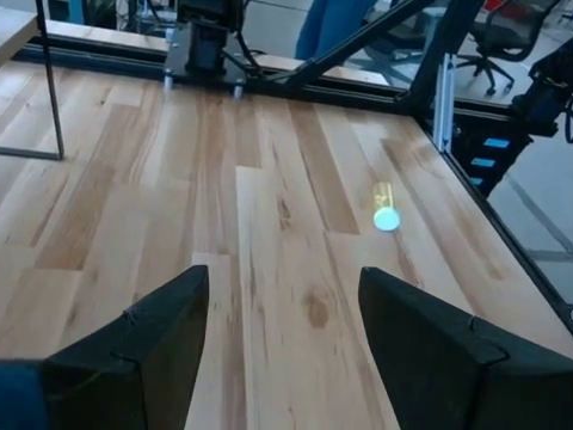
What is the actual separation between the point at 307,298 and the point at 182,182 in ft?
0.620

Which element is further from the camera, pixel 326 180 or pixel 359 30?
pixel 359 30

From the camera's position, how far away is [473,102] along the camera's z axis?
0.742m

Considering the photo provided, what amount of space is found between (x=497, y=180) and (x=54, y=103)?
778 millimetres

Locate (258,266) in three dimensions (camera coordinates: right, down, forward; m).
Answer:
(-0.027, 0.048, 0.357)

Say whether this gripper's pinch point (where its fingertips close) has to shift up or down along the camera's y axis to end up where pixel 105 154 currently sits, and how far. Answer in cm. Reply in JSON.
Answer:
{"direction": "up", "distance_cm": 8.9}

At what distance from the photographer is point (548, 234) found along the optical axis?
211.9 cm

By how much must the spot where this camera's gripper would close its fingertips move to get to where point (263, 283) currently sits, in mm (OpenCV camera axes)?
(-23, 41, 234)

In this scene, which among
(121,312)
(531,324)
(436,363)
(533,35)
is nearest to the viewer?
(436,363)

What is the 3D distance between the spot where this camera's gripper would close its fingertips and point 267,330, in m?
0.214

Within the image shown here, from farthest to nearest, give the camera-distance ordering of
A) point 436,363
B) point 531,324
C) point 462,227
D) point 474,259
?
point 462,227, point 474,259, point 531,324, point 436,363

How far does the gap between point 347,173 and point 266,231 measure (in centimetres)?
16.7

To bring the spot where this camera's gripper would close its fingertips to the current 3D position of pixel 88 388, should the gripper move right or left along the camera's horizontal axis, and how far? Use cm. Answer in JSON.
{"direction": "left", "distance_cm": 2.2}

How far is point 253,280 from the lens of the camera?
34.4cm

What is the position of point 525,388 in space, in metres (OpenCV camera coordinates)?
(0.032, 0.023, 0.054)

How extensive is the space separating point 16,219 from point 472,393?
1.253 ft

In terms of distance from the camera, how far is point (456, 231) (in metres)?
0.471

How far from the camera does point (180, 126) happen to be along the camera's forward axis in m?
0.506

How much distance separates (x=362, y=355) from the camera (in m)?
0.315

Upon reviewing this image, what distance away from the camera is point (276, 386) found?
0.278 metres

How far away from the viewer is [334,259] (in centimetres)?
38.7

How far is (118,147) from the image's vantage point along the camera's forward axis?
0.440 m

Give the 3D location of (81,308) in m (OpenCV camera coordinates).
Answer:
(-0.157, 0.072, 0.283)

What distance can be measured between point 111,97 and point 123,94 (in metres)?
0.017

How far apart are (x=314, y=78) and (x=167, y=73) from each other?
0.229 metres

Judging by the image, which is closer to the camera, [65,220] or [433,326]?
[433,326]

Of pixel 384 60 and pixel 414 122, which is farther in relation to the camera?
pixel 384 60
